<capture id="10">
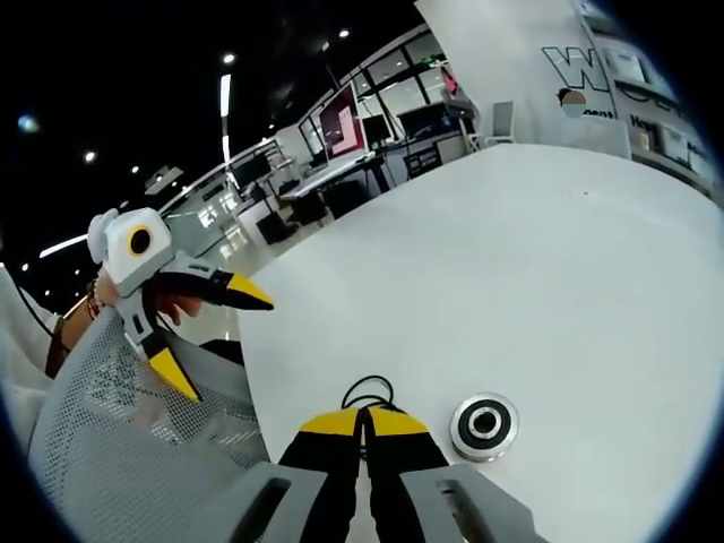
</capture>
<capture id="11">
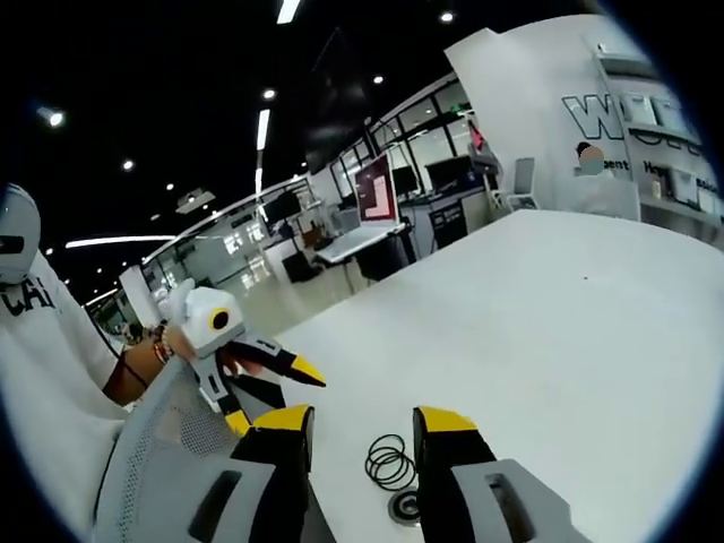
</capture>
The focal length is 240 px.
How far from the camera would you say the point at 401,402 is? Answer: 290 millimeters or so.
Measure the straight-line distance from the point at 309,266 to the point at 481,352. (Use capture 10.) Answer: It comes to 324 millimeters.
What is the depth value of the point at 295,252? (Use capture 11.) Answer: 3709 millimeters or so.
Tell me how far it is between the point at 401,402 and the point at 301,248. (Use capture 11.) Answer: It's about 3827 millimeters.
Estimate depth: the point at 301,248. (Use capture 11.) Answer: The camera is 3860 millimeters from the point at 301,248.
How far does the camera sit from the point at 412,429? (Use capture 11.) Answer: Roughly 244 millimeters from the viewpoint.
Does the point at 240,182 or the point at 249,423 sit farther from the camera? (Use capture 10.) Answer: It would be the point at 240,182.
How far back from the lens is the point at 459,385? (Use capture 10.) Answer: The depth is 153 millimeters.
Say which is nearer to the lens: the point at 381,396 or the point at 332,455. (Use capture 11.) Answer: That would be the point at 332,455.
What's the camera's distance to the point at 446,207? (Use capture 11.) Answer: 2039 millimeters.
